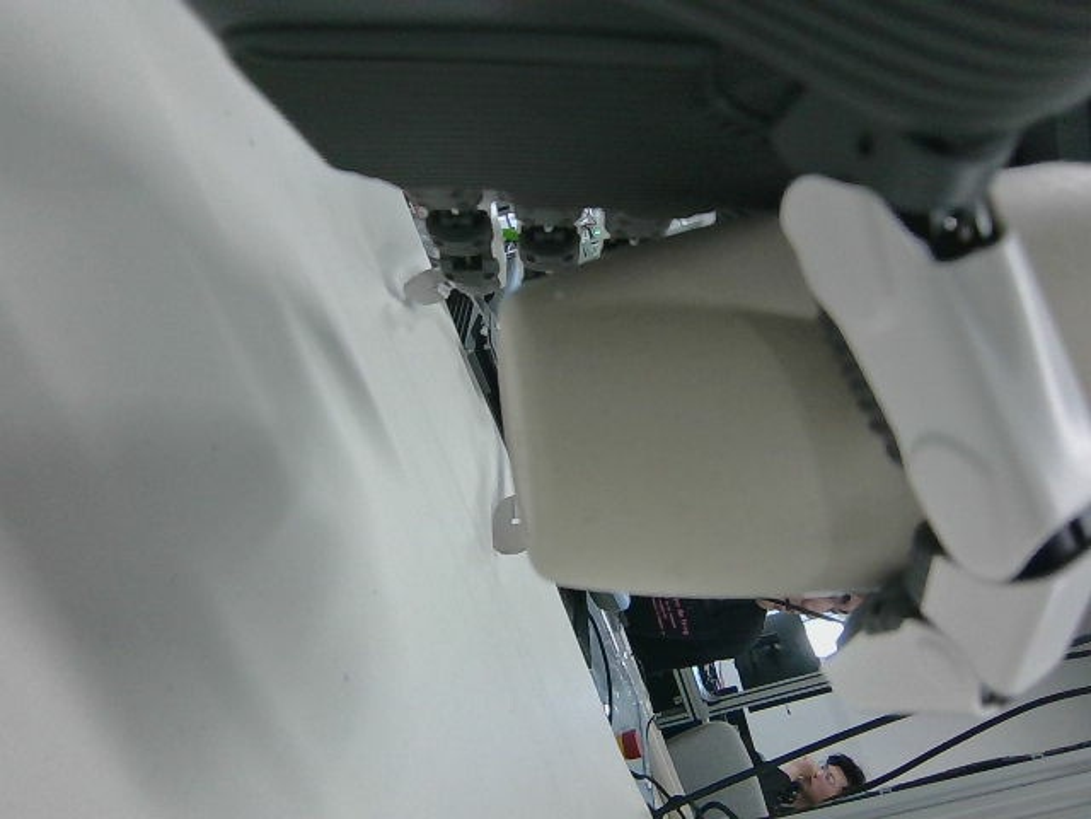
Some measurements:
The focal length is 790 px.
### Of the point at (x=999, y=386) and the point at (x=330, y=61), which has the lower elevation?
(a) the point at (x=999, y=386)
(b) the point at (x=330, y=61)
(b)

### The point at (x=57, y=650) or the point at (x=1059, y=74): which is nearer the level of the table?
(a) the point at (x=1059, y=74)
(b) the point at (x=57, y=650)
(b)

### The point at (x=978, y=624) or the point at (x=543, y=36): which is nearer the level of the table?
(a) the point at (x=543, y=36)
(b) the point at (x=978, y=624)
(a)

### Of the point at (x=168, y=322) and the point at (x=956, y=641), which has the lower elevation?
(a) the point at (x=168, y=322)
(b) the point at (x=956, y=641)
(a)

